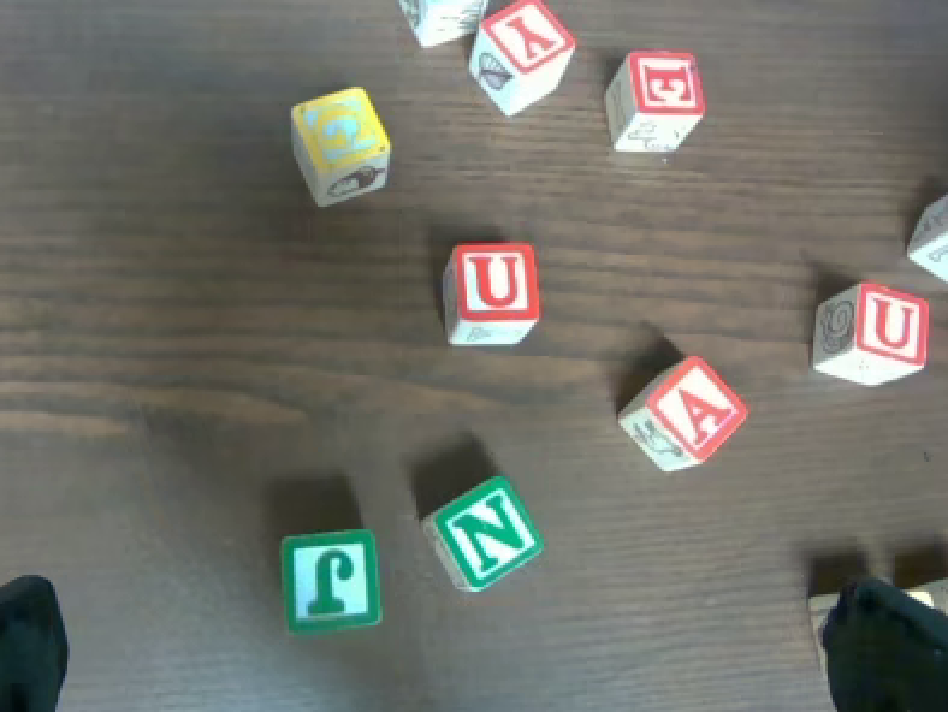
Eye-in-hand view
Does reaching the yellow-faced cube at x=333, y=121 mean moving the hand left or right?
left
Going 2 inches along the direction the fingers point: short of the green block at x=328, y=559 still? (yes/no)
yes
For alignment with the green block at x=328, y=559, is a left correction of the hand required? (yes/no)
yes
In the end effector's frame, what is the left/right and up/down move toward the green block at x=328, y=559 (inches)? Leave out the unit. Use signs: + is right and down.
(-1.4, 4.0)
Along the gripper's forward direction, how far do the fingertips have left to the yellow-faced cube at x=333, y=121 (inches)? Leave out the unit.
9.2
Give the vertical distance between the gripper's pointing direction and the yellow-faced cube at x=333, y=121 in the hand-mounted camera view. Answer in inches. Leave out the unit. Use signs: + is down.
-0.7
